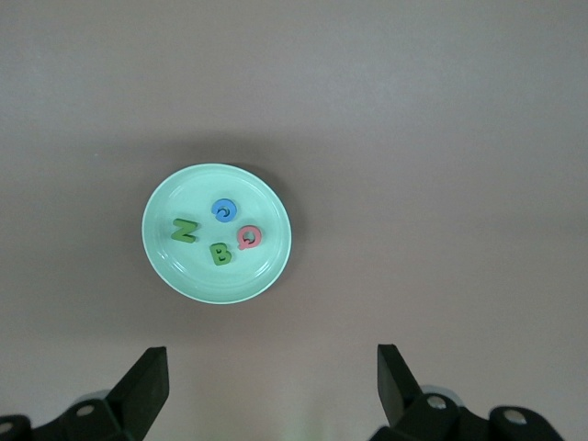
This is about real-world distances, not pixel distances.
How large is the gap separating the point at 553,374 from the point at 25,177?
0.843 m

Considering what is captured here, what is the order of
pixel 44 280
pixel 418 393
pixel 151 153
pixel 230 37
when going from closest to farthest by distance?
1. pixel 418 393
2. pixel 230 37
3. pixel 151 153
4. pixel 44 280

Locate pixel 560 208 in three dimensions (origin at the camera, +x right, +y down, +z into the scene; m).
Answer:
(0.366, -0.019, 0.486)

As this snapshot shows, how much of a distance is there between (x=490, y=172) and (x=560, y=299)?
23.6cm

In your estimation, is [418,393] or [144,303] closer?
[418,393]

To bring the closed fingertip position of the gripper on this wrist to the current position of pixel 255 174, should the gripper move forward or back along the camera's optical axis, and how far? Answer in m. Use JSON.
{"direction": "forward", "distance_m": 0.311}

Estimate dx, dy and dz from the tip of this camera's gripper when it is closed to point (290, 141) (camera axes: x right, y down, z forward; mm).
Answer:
(4, -165, 298)

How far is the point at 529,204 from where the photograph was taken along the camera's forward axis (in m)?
0.485

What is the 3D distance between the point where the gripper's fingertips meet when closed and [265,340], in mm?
406

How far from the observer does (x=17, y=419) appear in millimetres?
99

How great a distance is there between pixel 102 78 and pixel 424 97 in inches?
15.86

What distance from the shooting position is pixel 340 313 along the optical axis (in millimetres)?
535

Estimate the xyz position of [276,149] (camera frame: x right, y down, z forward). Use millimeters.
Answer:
(-26, -95, 464)

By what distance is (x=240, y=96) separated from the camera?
0.445 metres

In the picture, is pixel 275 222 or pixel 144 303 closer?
pixel 275 222

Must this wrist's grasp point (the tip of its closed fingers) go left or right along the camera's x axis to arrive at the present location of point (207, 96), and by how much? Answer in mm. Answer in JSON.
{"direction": "left", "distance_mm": 101}

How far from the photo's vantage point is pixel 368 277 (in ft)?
1.697

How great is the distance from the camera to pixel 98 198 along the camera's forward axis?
48.4cm

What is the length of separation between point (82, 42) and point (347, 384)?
0.609 meters

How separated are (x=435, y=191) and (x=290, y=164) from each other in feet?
0.654

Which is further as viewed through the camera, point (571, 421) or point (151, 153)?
point (571, 421)

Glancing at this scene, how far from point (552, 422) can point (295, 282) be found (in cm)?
50.6

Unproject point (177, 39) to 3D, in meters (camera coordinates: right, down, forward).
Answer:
(-0.143, -0.220, 0.426)

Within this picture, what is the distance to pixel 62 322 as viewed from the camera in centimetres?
54.1

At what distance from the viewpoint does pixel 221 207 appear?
48.2 cm

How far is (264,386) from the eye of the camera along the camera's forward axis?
1.884 feet

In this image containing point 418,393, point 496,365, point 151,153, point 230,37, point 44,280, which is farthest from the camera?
point 496,365
